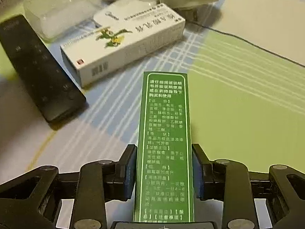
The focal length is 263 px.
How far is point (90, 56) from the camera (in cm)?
22.3
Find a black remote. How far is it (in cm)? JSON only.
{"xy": [38, 65], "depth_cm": 22.4}
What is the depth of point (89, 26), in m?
0.288
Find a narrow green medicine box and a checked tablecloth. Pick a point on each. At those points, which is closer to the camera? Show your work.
Narrow green medicine box: pixel (165, 125), depth ~ 12.5 cm
Checked tablecloth: pixel (270, 107), depth ~ 24.1 cm
Compare the depths: 12.5 < 24.1
Answer: narrow green medicine box
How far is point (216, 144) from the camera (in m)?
0.212
